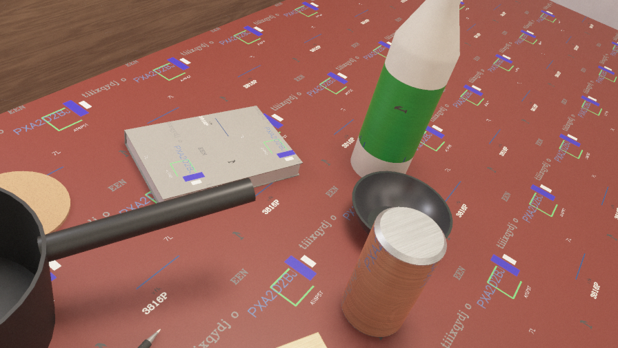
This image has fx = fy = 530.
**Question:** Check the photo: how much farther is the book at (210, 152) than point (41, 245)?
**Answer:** Approximately 22.8 cm.

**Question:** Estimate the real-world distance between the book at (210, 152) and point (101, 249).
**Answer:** My estimate is 17.0 cm.

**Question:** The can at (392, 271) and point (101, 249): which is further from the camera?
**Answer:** Point (101, 249).

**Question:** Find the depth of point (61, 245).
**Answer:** I'd say 40.7 cm.

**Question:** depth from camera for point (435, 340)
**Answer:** I'd estimate 52.9 cm.

